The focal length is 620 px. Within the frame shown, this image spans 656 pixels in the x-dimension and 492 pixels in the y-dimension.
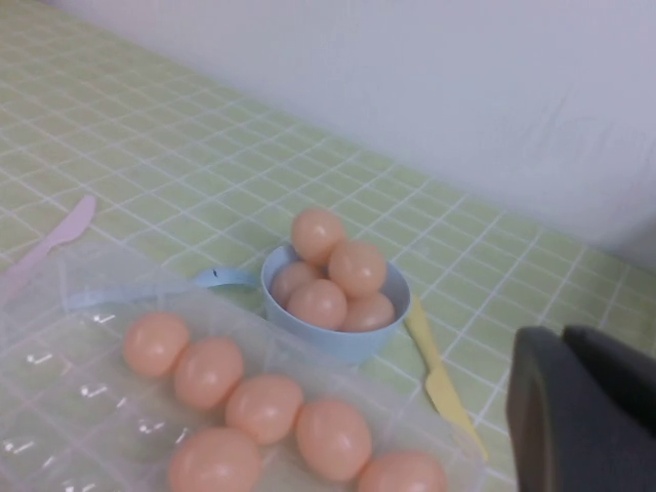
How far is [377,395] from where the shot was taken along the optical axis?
412mm

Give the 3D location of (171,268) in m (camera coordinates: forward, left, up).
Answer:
(0.529, 0.126, -0.013)

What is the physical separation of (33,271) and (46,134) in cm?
25.3

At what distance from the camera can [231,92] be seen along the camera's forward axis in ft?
2.855

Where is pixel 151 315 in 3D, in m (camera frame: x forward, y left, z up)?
(0.429, 0.116, -0.043)

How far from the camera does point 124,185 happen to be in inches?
24.63

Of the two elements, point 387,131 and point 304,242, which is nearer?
point 304,242

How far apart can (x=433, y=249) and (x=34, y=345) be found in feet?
1.219

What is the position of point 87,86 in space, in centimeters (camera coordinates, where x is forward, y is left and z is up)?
(80.4, 29.9, 21.5)

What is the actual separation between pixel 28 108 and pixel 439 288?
51.6 centimetres

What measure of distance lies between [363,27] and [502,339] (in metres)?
0.394

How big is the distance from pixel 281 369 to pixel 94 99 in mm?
514

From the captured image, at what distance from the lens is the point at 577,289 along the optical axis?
1.993ft

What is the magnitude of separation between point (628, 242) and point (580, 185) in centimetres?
7.8

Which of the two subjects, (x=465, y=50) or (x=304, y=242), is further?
(x=465, y=50)

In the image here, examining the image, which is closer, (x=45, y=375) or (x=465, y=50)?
(x=45, y=375)

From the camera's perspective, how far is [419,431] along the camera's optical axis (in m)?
0.387

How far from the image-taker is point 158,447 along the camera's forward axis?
0.384 m

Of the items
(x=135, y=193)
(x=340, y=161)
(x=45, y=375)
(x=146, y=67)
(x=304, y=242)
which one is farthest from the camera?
(x=146, y=67)

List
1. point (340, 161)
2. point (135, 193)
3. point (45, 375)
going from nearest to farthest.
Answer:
point (45, 375), point (135, 193), point (340, 161)

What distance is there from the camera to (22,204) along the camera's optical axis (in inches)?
22.46

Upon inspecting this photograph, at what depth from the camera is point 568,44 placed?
1.956ft

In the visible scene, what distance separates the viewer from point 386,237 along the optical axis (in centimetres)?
63.0
